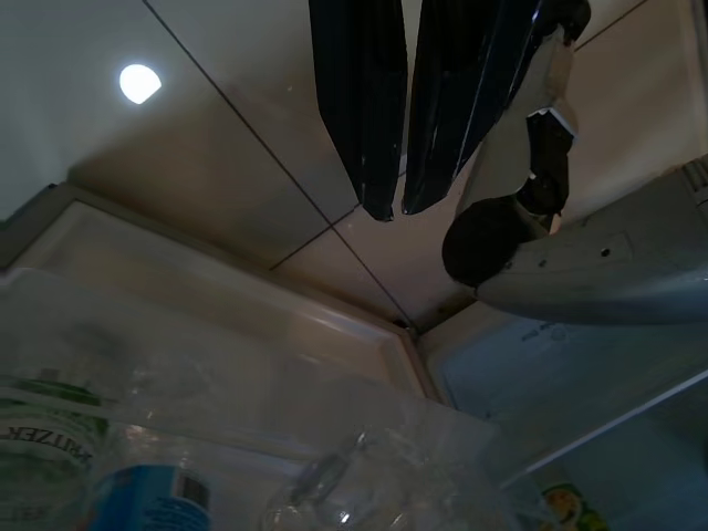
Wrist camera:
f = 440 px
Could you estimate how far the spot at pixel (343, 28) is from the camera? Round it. 7 centimetres
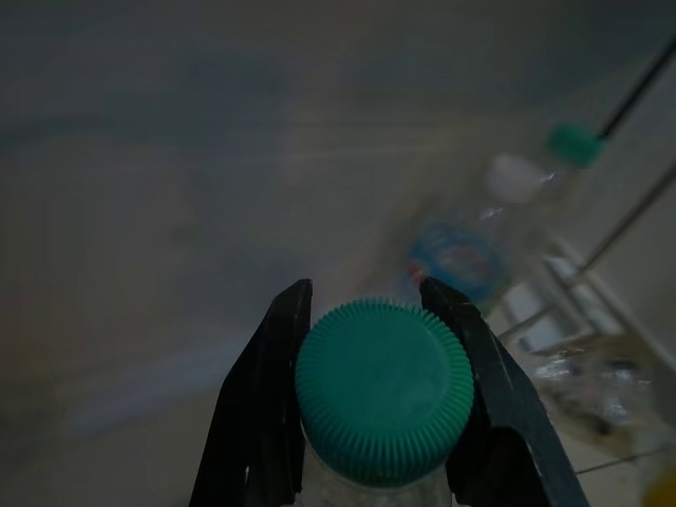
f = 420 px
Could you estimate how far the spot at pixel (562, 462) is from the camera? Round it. 6 centimetres
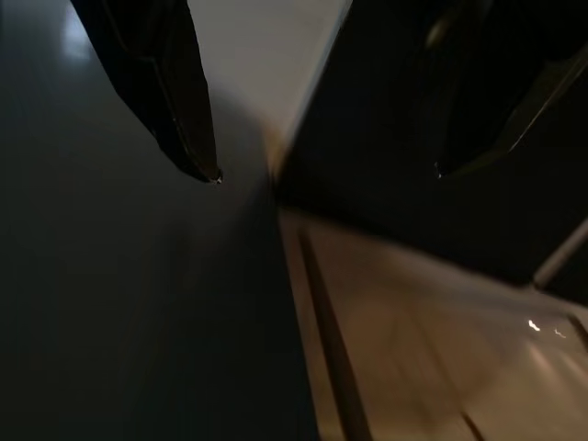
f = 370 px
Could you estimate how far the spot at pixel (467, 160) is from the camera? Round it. 10 centimetres
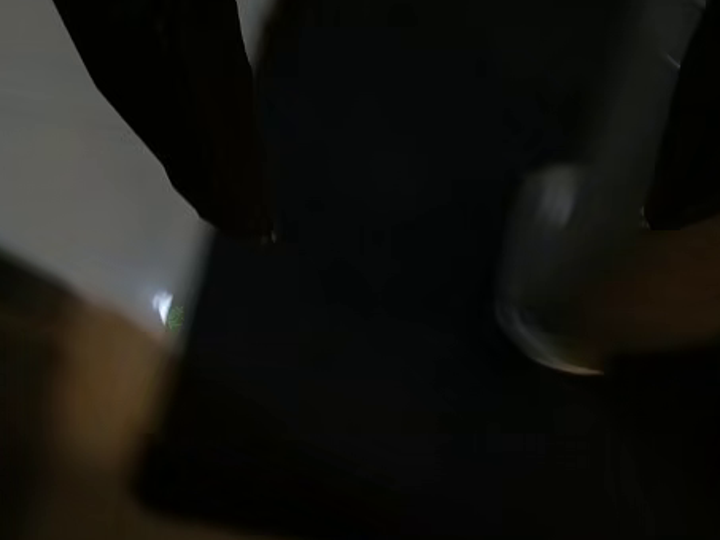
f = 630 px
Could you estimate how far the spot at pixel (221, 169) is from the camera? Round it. 9 centimetres
